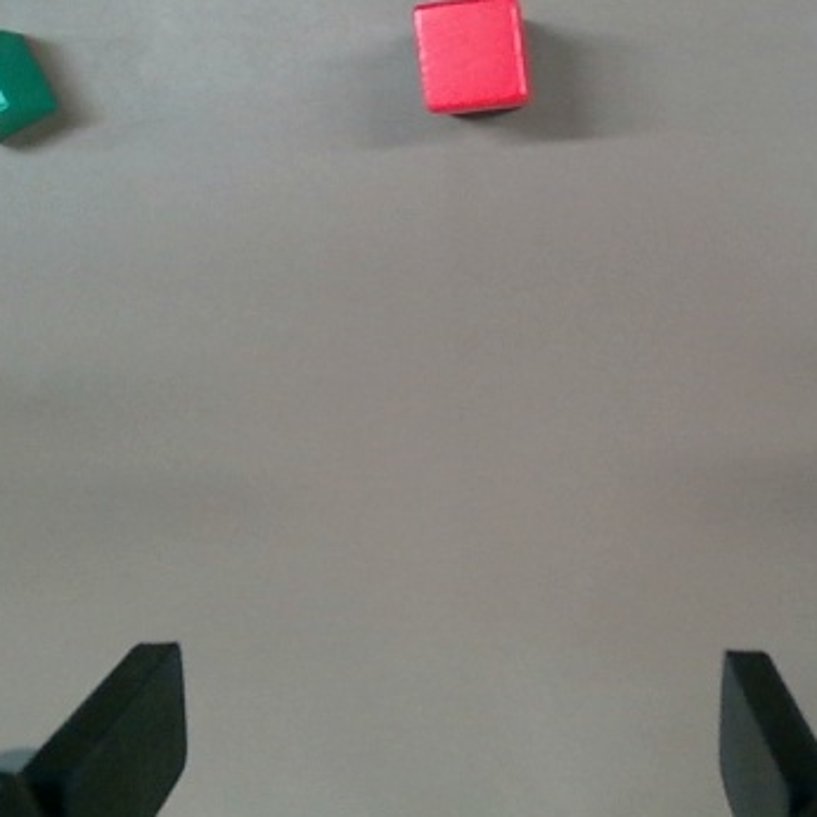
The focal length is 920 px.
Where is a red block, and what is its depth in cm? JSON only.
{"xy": [472, 53], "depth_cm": 45.0}
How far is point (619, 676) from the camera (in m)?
0.60
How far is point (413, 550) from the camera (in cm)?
59.4
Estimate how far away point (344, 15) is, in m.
0.53
